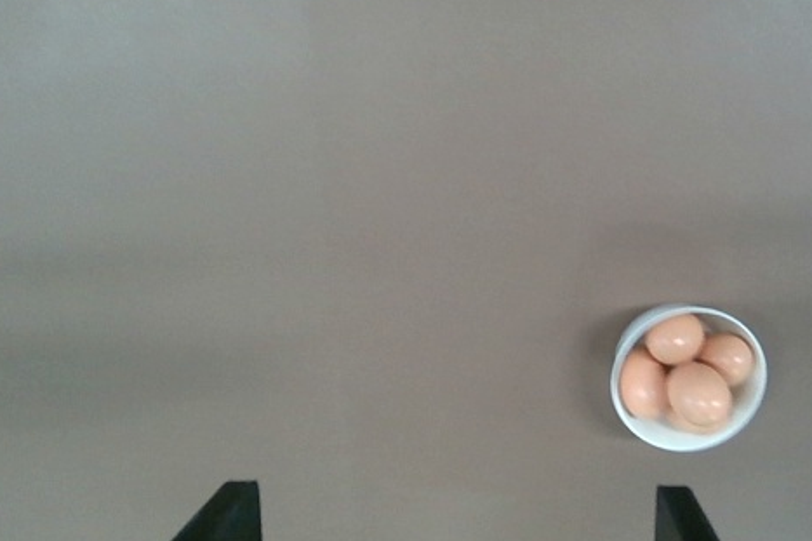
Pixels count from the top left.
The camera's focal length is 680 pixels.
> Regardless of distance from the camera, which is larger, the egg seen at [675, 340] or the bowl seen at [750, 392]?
bowl
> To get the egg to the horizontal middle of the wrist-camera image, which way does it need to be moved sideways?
left
